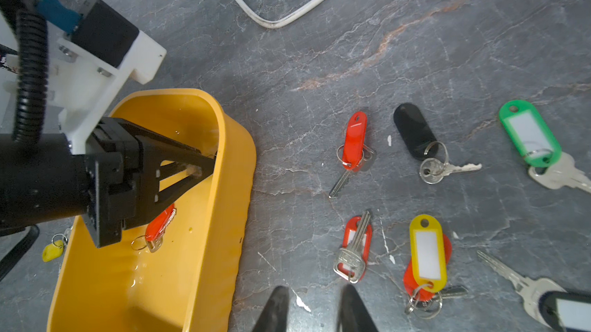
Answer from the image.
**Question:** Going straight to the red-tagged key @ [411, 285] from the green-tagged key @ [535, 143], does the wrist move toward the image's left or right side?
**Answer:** left

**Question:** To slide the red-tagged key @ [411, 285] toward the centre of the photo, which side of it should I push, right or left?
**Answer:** right

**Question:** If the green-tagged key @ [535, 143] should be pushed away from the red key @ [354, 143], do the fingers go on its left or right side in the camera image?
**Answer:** left

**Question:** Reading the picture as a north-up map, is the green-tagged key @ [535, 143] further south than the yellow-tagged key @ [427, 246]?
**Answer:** no

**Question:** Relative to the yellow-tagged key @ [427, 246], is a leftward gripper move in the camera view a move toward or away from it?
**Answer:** away from

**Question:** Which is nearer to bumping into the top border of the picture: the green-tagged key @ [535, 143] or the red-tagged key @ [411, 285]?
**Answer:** the green-tagged key

